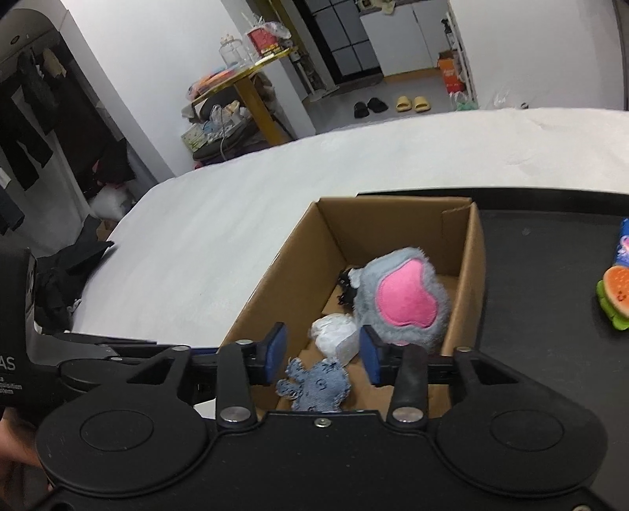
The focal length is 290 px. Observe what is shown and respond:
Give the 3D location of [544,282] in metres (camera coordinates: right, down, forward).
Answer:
(0.201, 0.022, 0.206)

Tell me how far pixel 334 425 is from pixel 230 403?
0.085 feet

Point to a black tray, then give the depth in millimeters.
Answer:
[550,252], 218 millimeters

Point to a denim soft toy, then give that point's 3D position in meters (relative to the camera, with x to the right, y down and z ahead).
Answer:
(319, 387), at (-0.001, 0.097, 0.205)

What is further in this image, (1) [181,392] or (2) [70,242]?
(2) [70,242]

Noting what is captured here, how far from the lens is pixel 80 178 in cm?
169.0

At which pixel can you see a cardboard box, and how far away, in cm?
[271,283], 22.3 cm

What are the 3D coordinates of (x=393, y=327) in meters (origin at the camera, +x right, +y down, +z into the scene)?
(0.046, 0.043, 0.178)

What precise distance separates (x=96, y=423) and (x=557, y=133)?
0.573 metres

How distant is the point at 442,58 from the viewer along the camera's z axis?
140.7 centimetres

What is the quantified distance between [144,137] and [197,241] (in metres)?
1.149

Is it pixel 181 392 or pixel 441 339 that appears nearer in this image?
pixel 181 392

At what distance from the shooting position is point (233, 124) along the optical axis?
1.334m

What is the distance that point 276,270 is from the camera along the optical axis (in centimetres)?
22.7

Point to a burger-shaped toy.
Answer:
[615,299]

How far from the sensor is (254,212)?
0.530m

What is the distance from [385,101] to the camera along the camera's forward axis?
1814 mm

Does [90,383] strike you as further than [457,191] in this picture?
No

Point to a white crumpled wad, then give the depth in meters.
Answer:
(334, 338), 0.226 meters

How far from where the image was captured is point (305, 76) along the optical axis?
251.1 centimetres

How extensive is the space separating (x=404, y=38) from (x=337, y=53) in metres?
0.894

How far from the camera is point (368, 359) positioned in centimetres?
11.0
